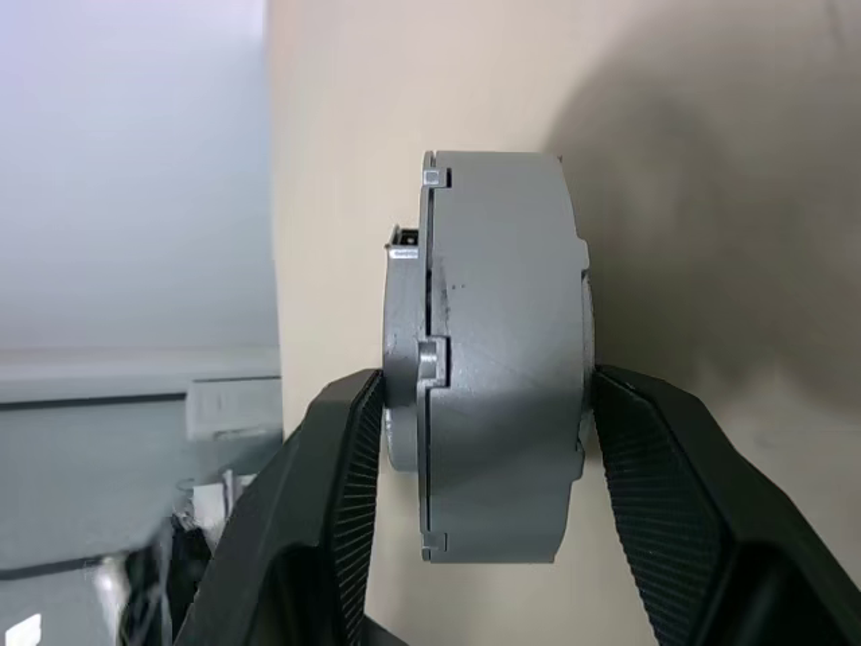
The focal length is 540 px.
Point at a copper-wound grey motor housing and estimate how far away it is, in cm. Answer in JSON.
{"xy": [489, 303], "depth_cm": 8.8}
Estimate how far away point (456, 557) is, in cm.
10.3
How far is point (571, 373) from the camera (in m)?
0.086
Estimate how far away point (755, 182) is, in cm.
10.1
